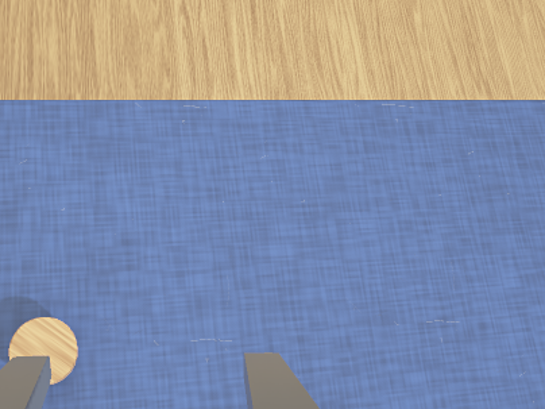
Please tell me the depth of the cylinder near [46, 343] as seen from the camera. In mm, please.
325
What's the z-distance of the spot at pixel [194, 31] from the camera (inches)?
50.5
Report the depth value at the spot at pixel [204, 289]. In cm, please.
38.6
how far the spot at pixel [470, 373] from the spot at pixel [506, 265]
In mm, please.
87
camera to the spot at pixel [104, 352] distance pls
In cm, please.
35.3
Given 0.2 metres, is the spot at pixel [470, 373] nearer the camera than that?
no
